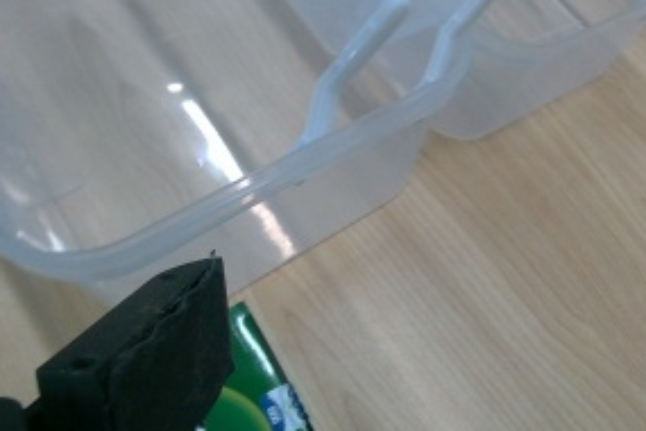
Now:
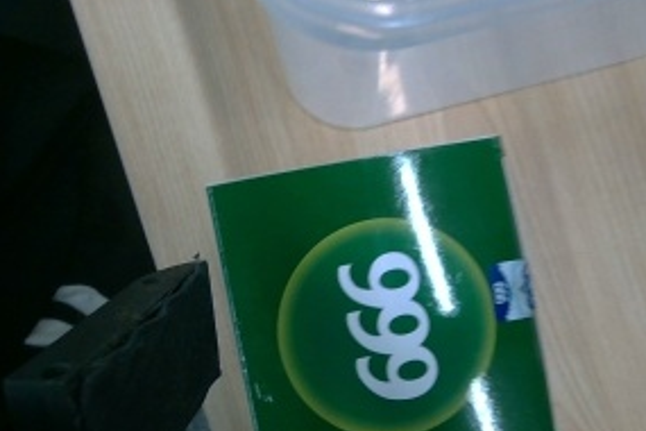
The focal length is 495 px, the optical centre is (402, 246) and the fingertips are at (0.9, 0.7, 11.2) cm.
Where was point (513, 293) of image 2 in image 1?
[285, 412]
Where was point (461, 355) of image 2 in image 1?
out of view
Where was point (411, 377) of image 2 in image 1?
out of view
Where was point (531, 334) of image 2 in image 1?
out of view
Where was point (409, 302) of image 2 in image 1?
out of view
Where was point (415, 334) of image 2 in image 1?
out of view
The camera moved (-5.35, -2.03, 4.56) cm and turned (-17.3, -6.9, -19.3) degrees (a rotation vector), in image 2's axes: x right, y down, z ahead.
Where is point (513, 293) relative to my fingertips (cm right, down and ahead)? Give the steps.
In image 1: (285, 412)
Lens distortion: small
Without the rotation = (285, 412) rotated by (17.3, 6.9, 19.3) degrees = (329, 223)
Disparity in x = 329 − 513 = -184 px
Pixels from centre = 329 − 402 = -73 px
Depth = (focal length × move right − pixels from centre × move ahead) ÷ disparity = (495 × (-5.35) − (-73) × 4.56) ÷ (-184) = (-2648.25 − (-332.88)) ÷ (-184) = -2315.37 ÷ (-184) = 12.6 cm
Right of the camera = (x − centre x) × depth ÷ focal length = (513 − 402) × 12.6 ÷ 495 = 2.8 cm
Down from the camera = (y − centre y) × depth ÷ focal length = (293 − 246) × 12.6 ÷ 495 = 1.2 cm
Offset = (right, down, depth) − fingertips = (2.8, 1.2, 12.6) − (0.9, 0.7, 11.2) = (1.9, 0.5, 1.4) cm
Would the fingertips close on that exact spot? maybe
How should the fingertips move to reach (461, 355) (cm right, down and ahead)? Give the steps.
In image 1: out of view, so can't triangulate
Depth ≈ 12.8 cm
Right of the camera = (x − centre x) × depth ÷ focal length = (461 − 402) × 12.8 ÷ 495 = 1.5 cm
Down from the camera = (y − centre y) × depth ÷ focal length = (355 − 246) × 12.8 ÷ 495 = 2.8 cm
Offset = (right, down, depth) − fingertips = (1.5, 2.8, 12.8) − (0.9, 0.7, 11.2) = (0.6, 2.1, 1.6) cm
Would the fingertips close on that exact spot? no
